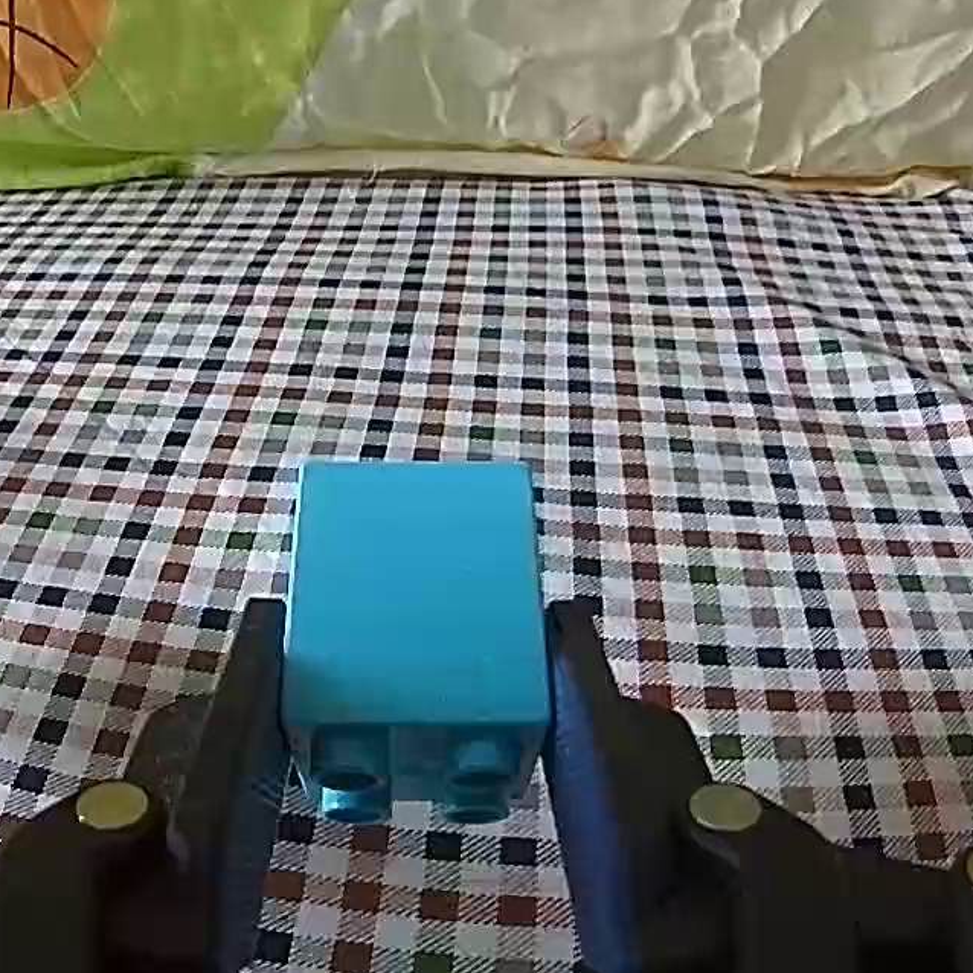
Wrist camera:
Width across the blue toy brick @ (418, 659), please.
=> 1.2 inches
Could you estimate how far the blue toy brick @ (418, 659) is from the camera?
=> 4.2 inches
